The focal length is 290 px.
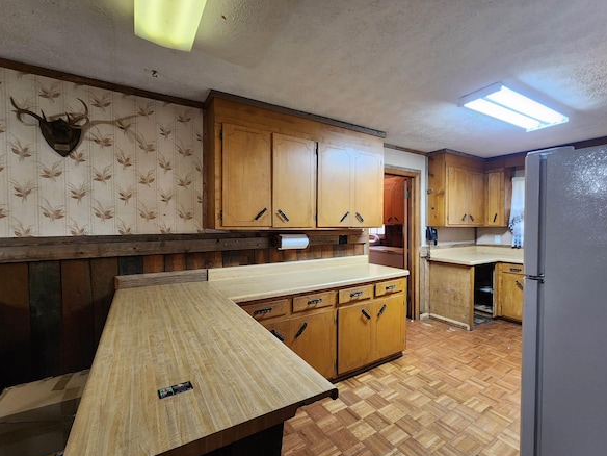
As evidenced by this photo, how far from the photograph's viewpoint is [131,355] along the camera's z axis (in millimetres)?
1024

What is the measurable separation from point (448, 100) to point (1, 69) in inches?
116

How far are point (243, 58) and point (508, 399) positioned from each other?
3009mm

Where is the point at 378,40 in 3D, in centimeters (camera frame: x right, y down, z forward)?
(40, -98, 150)

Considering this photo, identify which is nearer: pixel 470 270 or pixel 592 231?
pixel 592 231

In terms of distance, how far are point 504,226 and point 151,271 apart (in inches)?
182

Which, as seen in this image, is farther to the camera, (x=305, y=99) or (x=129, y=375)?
(x=305, y=99)

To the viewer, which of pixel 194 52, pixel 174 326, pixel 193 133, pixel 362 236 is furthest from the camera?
pixel 362 236

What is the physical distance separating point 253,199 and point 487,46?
174 cm

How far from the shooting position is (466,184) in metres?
3.96

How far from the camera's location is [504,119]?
8.04ft

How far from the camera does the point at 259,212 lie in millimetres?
2276

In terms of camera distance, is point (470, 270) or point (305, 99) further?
point (470, 270)

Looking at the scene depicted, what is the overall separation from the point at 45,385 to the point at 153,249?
931 millimetres

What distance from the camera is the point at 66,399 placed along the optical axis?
1438mm

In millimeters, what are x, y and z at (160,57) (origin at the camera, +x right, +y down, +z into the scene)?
(-831, -991, 1724)

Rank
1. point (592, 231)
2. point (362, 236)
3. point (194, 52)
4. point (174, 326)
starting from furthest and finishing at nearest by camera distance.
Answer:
1. point (362, 236)
2. point (194, 52)
3. point (174, 326)
4. point (592, 231)

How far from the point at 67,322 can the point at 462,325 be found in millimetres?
3998

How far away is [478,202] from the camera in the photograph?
414 centimetres

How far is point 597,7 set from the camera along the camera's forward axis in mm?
1232

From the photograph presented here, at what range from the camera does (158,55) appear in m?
1.70

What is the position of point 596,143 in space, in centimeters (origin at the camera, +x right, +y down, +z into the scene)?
(336, -97, 318)

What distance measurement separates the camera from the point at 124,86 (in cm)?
208
